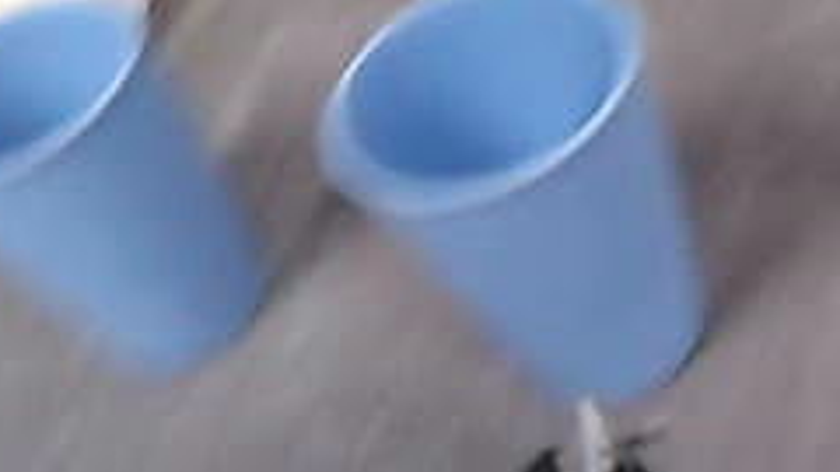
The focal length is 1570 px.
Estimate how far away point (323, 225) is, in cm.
53.6
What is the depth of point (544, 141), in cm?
45.1
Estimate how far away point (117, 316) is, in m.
0.479
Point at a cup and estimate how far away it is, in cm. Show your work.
Position in the image: (488, 124)
Opposite edges: (406, 10), (701, 299)
Apparent size = √((701 - 406)² + (299 - 10)²) = 413 px
True size ≈ 11.5 cm
Depth = focal length × true size / apparent size = 1570 × 11.5 / 413 = 43.7 cm
